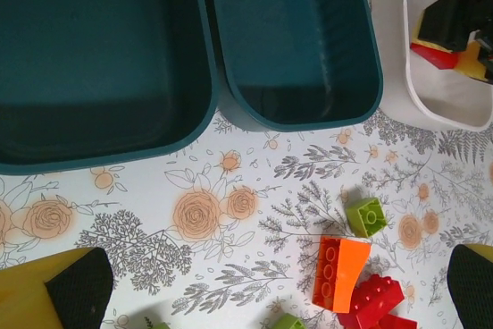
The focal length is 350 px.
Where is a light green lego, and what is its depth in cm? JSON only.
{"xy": [367, 219], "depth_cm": 35.3}
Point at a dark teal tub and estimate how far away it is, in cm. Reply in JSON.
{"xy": [299, 53], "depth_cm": 37.2}
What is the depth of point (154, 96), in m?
0.286
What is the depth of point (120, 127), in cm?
26.9
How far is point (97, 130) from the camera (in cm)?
26.1
